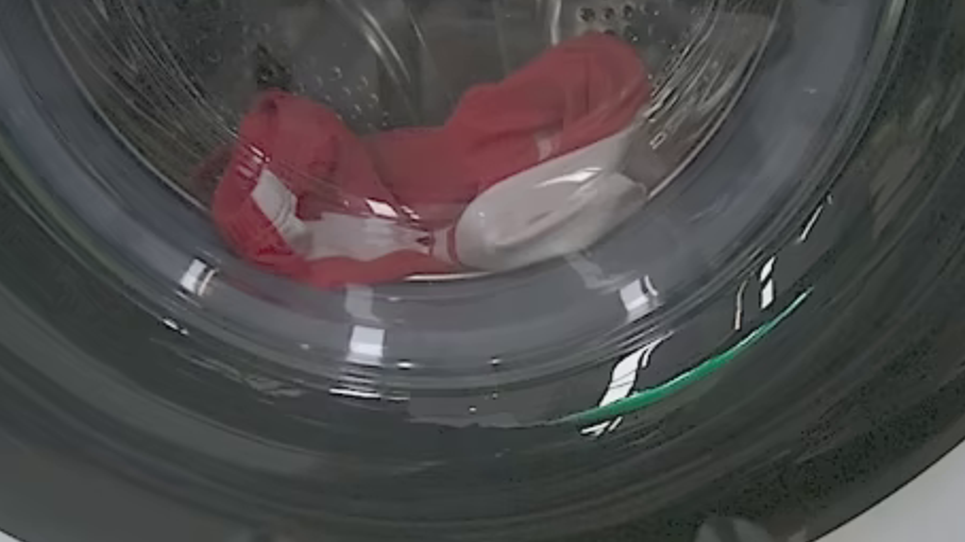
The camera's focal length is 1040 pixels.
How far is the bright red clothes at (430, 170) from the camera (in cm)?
42.1
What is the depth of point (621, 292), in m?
0.39
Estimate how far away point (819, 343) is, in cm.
35.6
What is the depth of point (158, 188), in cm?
39.2
